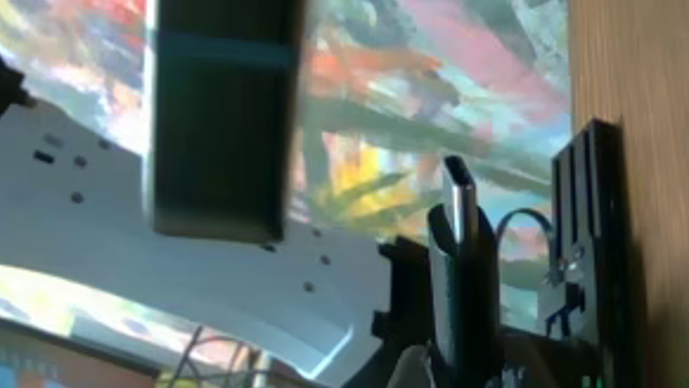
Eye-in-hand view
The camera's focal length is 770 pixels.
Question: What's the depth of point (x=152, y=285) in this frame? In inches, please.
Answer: 14.3

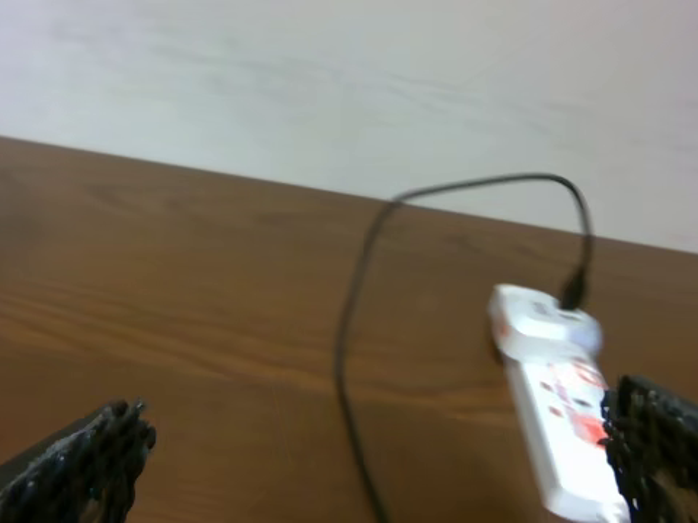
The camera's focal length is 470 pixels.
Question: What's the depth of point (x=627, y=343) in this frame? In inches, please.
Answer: 16.2

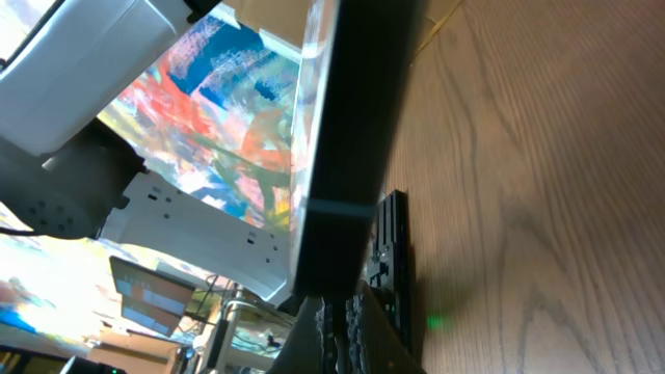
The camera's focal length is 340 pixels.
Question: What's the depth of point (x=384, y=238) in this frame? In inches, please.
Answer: 20.5

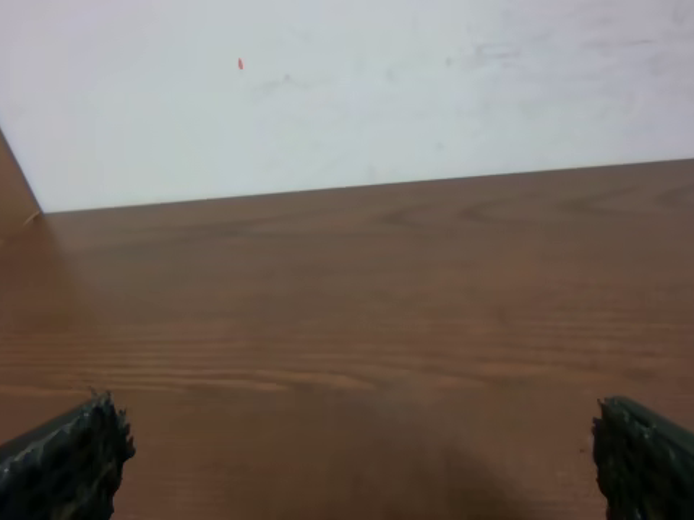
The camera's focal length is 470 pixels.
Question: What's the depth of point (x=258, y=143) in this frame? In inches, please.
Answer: 23.9

